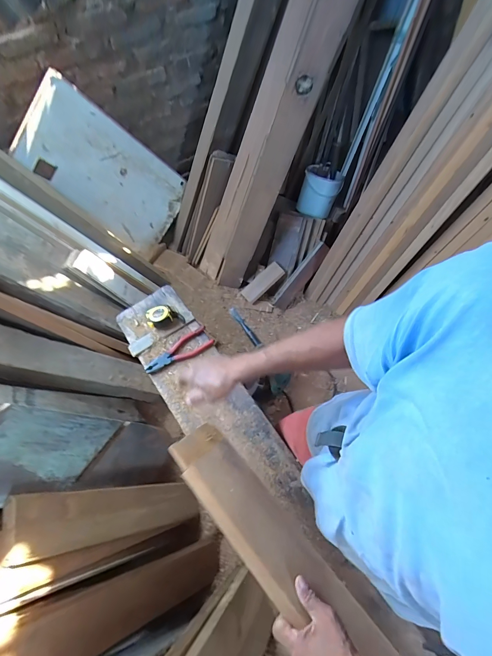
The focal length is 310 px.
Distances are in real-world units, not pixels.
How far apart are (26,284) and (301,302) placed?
1104 mm

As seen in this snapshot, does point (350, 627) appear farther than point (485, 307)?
Yes

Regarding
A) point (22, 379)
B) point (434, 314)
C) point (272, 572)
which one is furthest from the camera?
point (22, 379)

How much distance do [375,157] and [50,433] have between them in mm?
1790

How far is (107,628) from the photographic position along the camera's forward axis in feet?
2.296

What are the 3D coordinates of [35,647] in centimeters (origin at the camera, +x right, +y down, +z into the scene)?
(-38.4, 58.2, 56.5)

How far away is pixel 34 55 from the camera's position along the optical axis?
2.873 feet

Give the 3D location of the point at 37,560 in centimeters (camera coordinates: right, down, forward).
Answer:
(-39.6, 44.2, 58.9)

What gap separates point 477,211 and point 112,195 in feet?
4.396

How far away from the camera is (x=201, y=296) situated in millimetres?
1460

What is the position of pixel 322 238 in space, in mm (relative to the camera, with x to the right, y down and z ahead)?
(349, -411, 1424)

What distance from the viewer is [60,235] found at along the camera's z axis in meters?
1.062

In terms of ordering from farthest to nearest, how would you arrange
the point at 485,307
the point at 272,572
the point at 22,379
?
the point at 22,379 > the point at 272,572 > the point at 485,307

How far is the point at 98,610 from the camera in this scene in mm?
697

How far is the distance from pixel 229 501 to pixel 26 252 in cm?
95.5

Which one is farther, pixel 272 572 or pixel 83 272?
pixel 83 272

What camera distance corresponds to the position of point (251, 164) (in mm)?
1170

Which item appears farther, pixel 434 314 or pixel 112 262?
pixel 112 262

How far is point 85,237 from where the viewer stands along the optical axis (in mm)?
1145

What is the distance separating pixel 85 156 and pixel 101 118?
0.143 metres

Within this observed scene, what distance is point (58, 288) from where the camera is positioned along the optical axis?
3.250 feet

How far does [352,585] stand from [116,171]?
1.440 metres

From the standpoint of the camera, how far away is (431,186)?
104.3 centimetres
